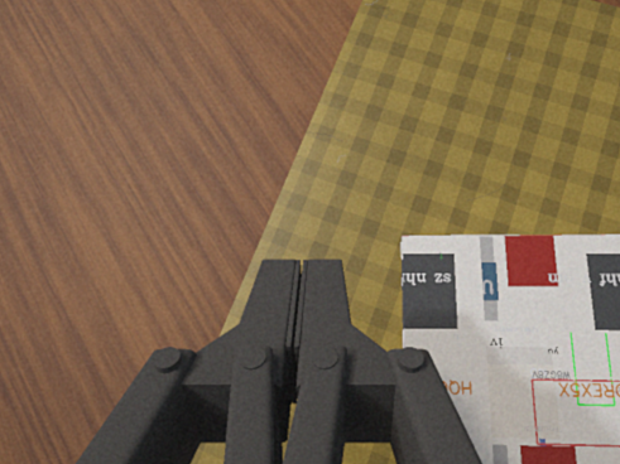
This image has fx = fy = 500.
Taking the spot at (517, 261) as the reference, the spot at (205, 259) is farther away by 3.1 cm.
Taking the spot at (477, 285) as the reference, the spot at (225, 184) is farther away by 3.6 cm.
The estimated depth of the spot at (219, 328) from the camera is 18.5 cm.
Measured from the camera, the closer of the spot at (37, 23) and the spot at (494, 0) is the spot at (494, 0).
